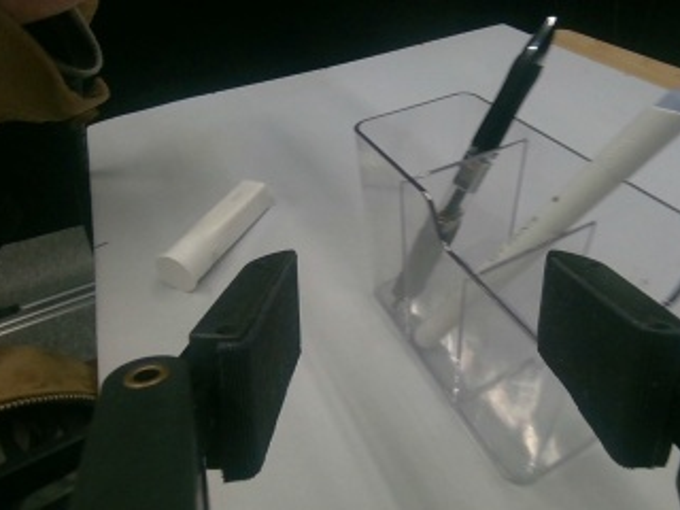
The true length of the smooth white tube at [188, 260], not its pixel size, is 92 mm.
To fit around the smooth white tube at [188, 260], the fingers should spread 23 mm.
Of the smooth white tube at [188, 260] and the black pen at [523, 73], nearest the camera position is the black pen.
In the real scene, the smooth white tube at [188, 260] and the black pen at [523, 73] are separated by 197 mm, point to point.
